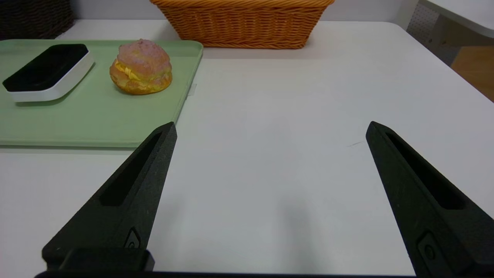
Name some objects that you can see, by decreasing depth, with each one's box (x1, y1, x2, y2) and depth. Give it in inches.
1. orange wicker basket: [150, 0, 335, 49]; 16.1 in
2. green tray: [0, 40, 203, 147]; 12.1 in

